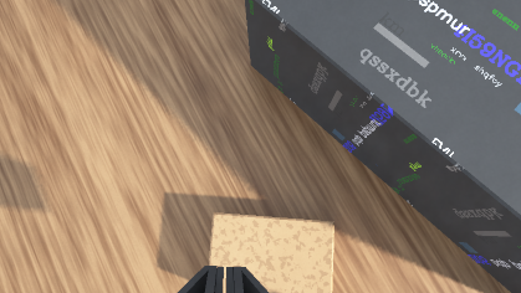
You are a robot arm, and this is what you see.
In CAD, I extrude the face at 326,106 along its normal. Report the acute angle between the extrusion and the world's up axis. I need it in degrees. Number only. 90
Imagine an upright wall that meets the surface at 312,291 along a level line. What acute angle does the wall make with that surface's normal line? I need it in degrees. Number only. 0
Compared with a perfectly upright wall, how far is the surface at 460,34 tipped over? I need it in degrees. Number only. 90
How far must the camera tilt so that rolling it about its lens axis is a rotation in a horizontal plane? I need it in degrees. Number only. 12
